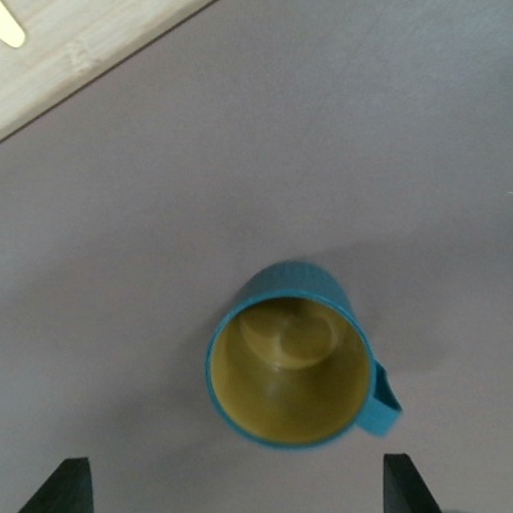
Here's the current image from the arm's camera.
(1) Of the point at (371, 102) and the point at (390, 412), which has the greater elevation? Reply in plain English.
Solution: The point at (390, 412) is higher.
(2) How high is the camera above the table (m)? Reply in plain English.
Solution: The camera is at 0.314 m.
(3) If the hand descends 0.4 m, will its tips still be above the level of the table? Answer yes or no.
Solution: no
